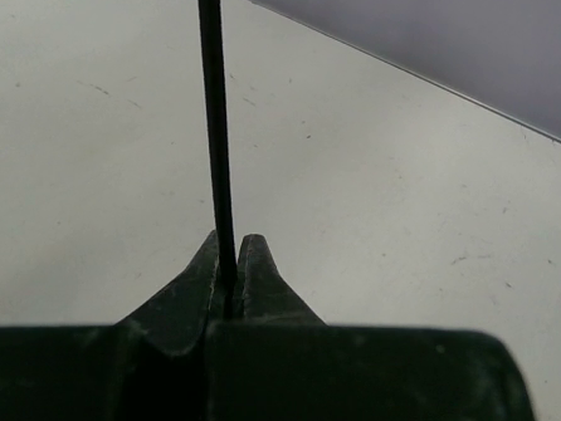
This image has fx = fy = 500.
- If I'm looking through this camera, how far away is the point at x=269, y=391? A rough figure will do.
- 0.03 meters
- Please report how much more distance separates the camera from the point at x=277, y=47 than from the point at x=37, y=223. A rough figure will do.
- 0.23 meters
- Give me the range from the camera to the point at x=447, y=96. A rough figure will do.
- 0.54 meters
